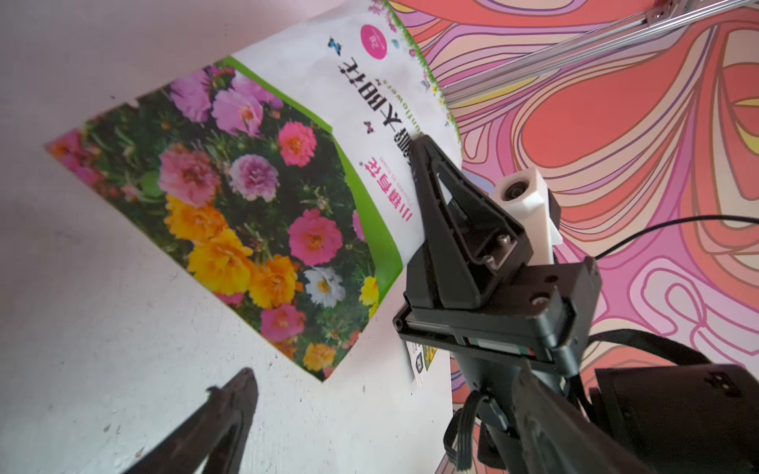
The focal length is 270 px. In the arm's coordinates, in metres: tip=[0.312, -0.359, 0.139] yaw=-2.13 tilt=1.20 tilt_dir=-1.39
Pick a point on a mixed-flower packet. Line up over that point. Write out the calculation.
Mixed-flower packet: at (251, 163)
Where the gripper would land: (192, 352)
Offset right in the picture ≈ -0.040 m, after correcting for the viewing angle (in raw pixels, the point is right of the landing spot)
Offset up in the picture ≈ 0.069 m
Picture right, in the arm's axes = (cos(yaw), sin(yaw)) = (cos(-2.13), sin(-2.13)) = (-0.531, -0.848)
Picture up, in the arm's axes = (-sin(yaw), cos(yaw)) = (0.848, -0.531)
Move = offset right × picture right + offset up × picture up = -0.040 × (-0.531, -0.848) + 0.069 × (0.848, -0.531) = (0.080, -0.003) m
Goal = tip + move = (0.312, -0.359) + (0.080, -0.003) = (0.392, -0.362) m
Distance to move = √(0.080² + (-0.003)²) = 0.080 m
Lined up to begin with (within 0.02 m)? 0.080 ≥ 0.02, so no
